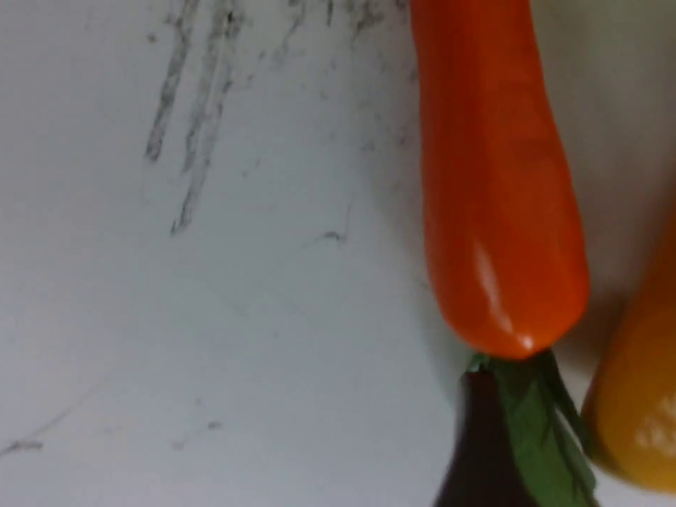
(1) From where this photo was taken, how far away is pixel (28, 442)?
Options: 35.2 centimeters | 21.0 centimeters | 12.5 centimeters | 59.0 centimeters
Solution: 21.0 centimeters
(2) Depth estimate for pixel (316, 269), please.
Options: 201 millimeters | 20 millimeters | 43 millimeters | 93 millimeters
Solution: 201 millimeters
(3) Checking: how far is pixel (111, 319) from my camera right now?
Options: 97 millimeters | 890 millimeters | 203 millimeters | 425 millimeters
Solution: 203 millimeters
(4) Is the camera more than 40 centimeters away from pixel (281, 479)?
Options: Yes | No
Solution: No
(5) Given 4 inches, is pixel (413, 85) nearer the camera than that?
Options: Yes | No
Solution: No
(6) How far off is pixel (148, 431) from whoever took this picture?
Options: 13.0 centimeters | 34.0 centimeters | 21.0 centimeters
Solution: 21.0 centimeters
